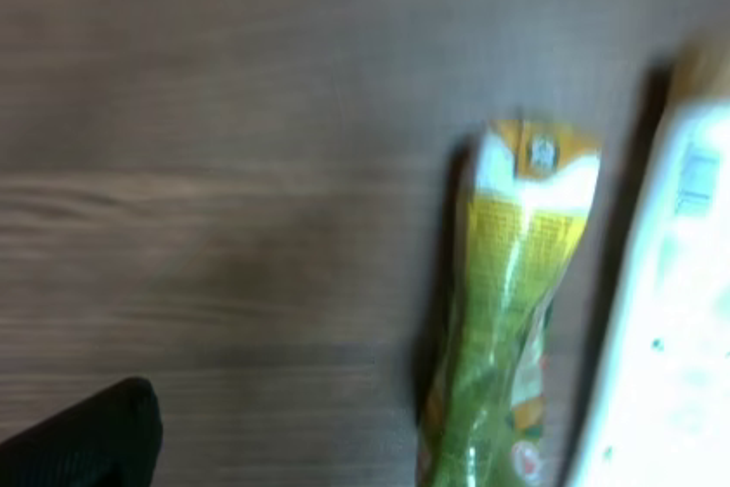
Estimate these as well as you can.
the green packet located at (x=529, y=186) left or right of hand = Right
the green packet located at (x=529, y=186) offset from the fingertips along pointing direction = 8.4cm
